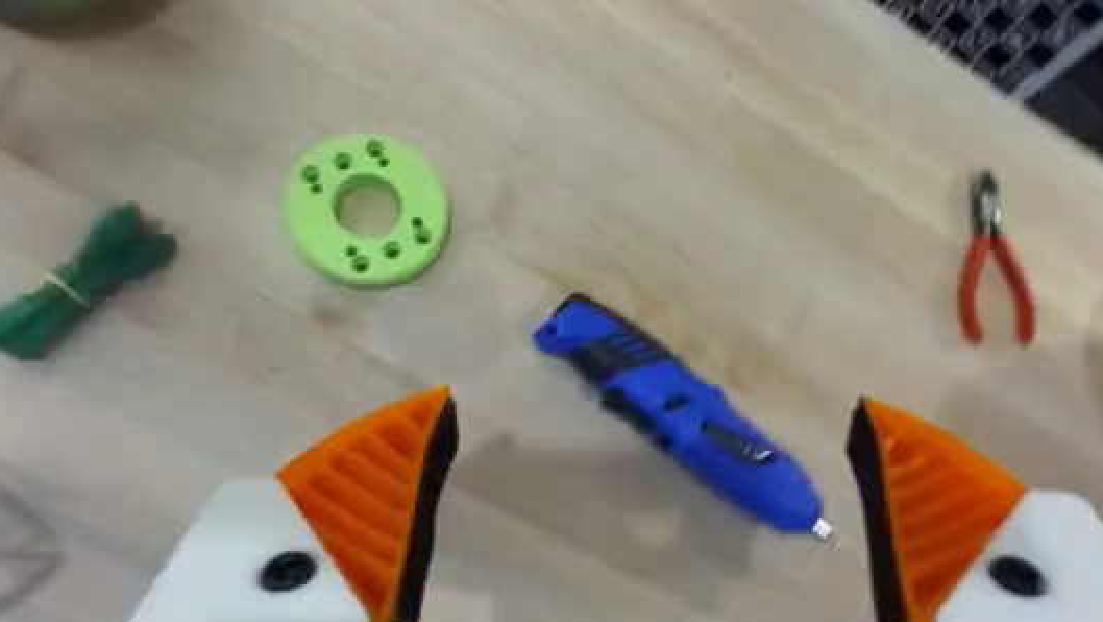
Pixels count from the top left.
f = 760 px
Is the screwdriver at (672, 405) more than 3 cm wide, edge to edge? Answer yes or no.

yes

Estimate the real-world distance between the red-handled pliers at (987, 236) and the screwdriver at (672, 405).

28.1 cm

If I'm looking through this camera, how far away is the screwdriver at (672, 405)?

44.3 cm

